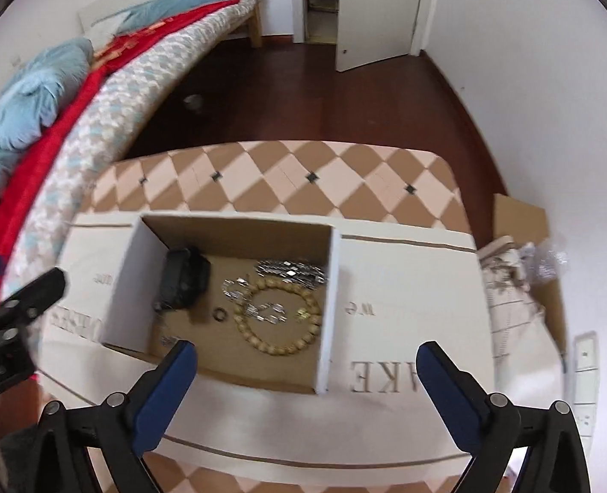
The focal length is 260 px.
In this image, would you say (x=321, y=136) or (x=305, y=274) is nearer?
(x=305, y=274)

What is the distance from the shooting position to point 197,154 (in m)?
0.338

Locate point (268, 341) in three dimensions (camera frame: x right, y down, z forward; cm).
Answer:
(-3.2, 8.5, 22.4)

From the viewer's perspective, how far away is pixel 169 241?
24.3cm

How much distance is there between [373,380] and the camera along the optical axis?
0.206 metres

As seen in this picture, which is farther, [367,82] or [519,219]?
[367,82]

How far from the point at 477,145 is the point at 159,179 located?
4.112 feet

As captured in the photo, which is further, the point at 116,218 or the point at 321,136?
the point at 321,136

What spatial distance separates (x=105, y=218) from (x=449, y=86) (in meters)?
1.690

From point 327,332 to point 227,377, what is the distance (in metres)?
0.104

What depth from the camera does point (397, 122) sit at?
41.77 inches

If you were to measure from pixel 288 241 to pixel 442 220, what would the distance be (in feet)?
0.619

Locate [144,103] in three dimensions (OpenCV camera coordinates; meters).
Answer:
(-0.399, -0.372, 0.508)

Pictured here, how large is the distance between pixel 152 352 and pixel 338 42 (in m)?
1.539

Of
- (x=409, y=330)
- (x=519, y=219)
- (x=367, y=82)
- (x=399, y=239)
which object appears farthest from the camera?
(x=367, y=82)

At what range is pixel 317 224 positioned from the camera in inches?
7.77

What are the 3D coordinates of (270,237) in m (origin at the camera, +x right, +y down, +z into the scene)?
(-0.028, -0.007, 0.222)

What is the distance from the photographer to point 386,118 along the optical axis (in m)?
1.071

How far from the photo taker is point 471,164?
0.958 meters

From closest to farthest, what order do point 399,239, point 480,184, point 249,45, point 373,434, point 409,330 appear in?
point 373,434
point 409,330
point 399,239
point 480,184
point 249,45

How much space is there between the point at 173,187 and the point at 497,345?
680mm

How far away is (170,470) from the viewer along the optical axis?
0.529 feet

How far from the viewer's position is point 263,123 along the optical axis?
1055 mm
